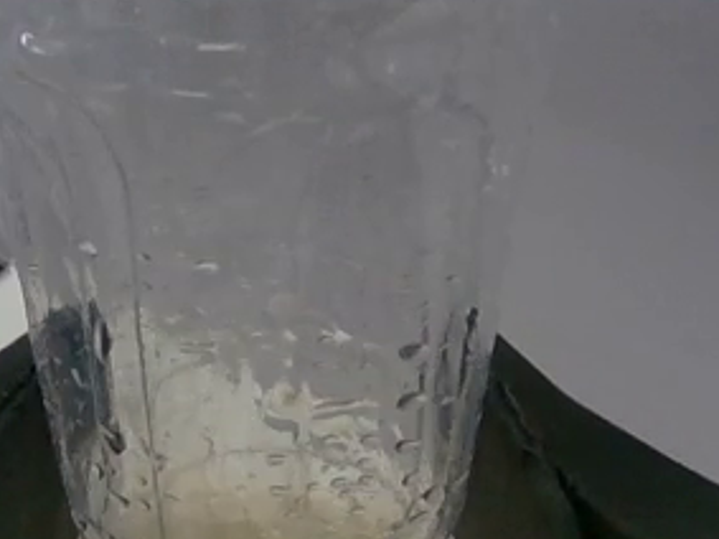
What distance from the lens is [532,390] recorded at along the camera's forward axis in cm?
11.1

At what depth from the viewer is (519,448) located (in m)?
0.095

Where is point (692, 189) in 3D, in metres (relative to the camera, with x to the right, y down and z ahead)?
(0.151, -0.037, 0.459)

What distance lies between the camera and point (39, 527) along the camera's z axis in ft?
0.377

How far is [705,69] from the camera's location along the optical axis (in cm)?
42.2

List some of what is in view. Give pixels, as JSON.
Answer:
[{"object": "clear crinkled plastic bottle", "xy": [265, 283]}]

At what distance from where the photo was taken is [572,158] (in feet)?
1.585

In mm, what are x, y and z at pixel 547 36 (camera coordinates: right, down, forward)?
(84, -105, 447)

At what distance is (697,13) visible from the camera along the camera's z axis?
409mm

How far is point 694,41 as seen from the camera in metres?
0.417

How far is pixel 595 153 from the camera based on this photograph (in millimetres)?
475
